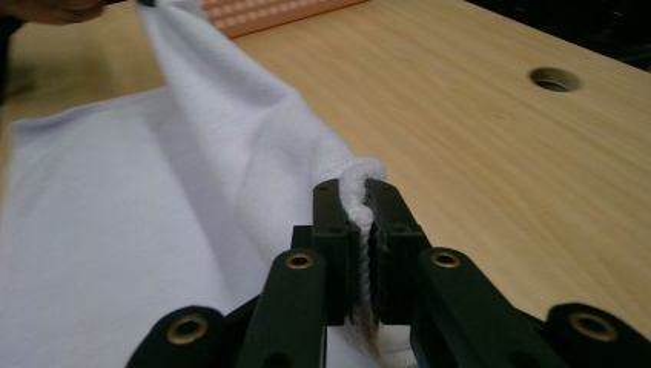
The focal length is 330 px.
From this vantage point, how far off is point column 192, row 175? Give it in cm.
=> Depth: 27.3 cm.
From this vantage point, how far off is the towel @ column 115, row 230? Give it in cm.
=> Depth: 24.1 cm.
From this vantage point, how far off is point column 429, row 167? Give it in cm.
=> Depth: 26.7 cm.
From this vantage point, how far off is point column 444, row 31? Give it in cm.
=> Depth: 42.9 cm.
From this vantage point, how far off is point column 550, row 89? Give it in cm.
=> Depth: 33.9 cm.
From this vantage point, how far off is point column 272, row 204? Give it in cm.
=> Depth: 17.9 cm.
